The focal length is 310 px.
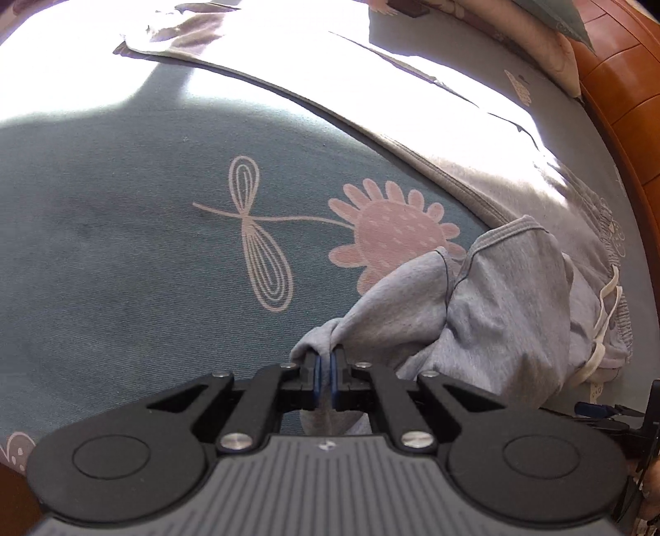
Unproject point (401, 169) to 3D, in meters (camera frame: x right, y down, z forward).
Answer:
(0.081, -0.116, 0.313)

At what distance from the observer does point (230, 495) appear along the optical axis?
43 mm

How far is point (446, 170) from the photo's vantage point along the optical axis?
0.330m

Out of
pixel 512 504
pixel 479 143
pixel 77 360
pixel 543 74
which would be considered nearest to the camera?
pixel 512 504

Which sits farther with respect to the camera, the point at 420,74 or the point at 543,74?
the point at 543,74

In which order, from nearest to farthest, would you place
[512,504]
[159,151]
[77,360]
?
[512,504] < [77,360] < [159,151]

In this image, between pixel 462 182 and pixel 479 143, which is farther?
pixel 479 143

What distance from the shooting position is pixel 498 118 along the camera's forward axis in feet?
1.359

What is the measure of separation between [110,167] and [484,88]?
1.949 ft

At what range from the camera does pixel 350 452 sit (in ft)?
0.187

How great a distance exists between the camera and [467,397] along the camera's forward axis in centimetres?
8.3

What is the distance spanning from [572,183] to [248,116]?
1.843ft

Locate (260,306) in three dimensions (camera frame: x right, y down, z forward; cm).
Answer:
(-5.0, 2.2, 22.9)

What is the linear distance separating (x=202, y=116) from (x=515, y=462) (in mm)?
341

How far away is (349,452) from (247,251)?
0.661 feet

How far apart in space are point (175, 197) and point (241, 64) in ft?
0.673

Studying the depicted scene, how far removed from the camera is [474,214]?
32.3 cm

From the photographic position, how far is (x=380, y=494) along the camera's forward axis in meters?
0.045

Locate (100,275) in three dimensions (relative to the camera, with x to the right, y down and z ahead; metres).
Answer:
(-0.181, -0.001, 0.200)

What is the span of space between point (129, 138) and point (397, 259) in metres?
0.287

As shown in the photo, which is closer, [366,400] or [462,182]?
[366,400]

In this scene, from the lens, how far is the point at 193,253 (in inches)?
8.93

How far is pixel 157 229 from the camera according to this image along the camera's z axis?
0.734 feet
